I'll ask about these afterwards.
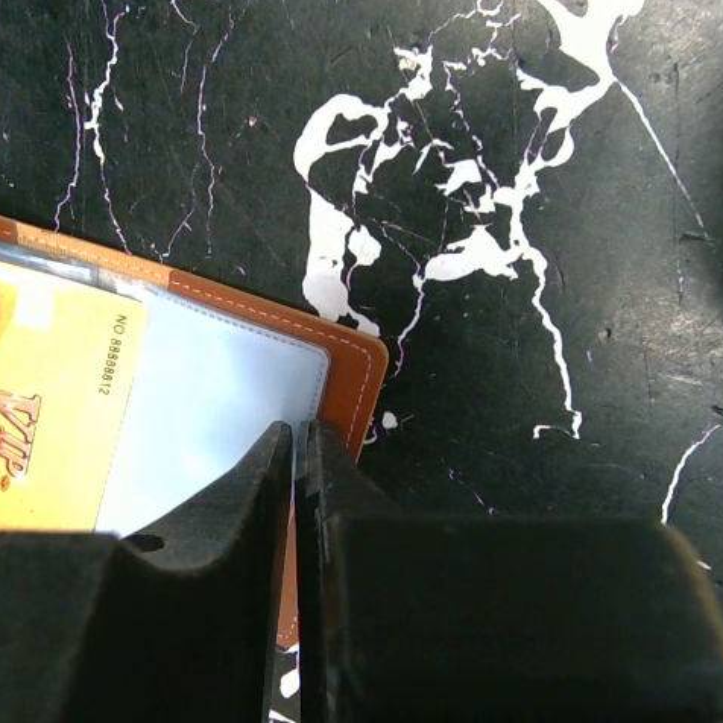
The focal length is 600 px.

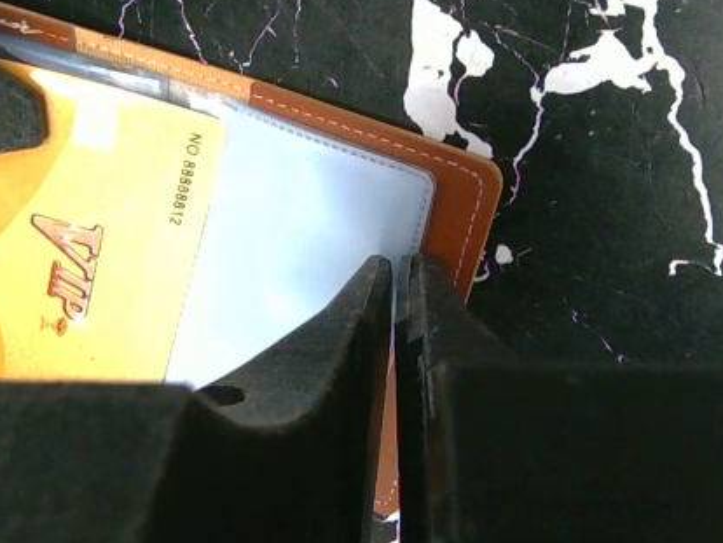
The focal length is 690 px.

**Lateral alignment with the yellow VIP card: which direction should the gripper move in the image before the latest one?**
left

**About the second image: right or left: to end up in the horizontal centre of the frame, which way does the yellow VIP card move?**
right

